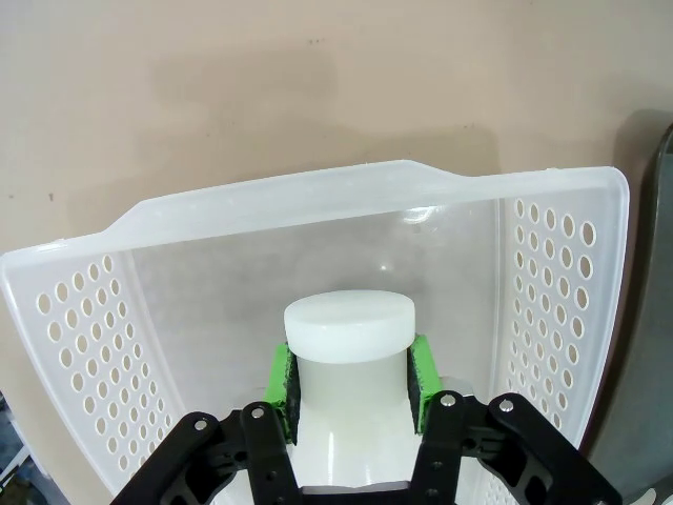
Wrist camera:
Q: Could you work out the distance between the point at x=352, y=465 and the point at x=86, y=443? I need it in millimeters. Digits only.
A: 111
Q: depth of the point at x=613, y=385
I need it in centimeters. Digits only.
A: 19.6
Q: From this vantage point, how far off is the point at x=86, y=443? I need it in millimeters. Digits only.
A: 121
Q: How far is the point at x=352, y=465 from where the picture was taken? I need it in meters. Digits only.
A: 0.133
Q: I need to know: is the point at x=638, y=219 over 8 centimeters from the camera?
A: yes
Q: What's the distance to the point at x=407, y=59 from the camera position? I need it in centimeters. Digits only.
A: 14.7
